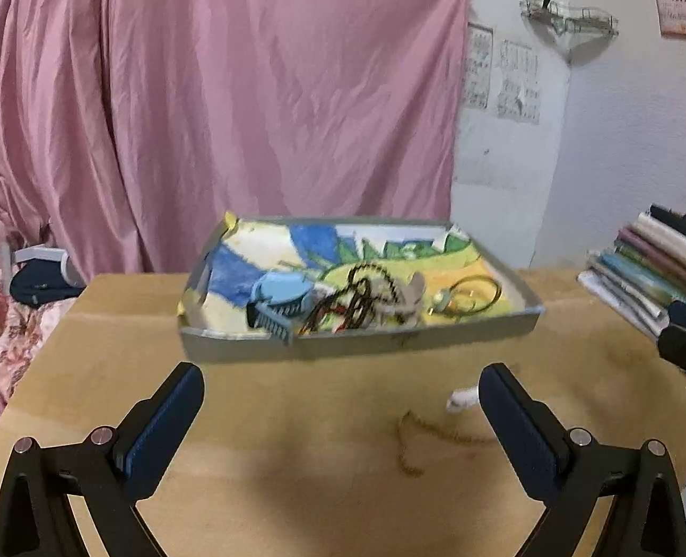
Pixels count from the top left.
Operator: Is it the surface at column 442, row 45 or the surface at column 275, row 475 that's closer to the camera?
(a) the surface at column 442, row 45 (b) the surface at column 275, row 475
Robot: b
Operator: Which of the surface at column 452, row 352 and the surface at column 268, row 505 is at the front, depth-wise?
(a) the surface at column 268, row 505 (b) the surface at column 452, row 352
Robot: a
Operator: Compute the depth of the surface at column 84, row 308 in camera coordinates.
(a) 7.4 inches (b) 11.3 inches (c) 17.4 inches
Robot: b
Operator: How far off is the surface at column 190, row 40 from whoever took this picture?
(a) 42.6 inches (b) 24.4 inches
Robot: b
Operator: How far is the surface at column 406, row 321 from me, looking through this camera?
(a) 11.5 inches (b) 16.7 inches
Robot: a
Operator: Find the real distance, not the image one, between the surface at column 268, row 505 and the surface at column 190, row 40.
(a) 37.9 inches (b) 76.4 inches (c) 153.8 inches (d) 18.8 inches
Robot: a
